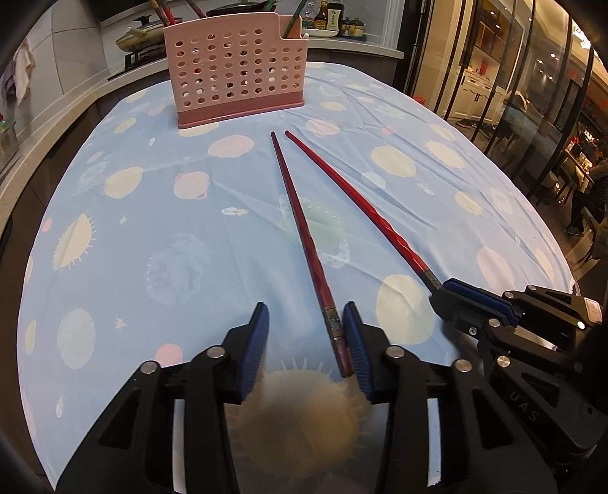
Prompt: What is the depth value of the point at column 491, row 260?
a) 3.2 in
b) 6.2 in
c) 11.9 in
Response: b

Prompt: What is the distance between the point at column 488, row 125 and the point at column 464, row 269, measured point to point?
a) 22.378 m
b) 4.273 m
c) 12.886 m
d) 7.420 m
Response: b

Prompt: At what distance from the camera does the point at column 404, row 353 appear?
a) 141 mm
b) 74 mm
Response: b

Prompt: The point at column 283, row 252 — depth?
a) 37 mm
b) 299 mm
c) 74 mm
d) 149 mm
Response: d

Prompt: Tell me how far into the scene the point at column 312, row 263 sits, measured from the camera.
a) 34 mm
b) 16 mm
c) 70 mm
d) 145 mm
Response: d

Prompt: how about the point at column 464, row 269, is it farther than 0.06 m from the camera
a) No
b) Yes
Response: b

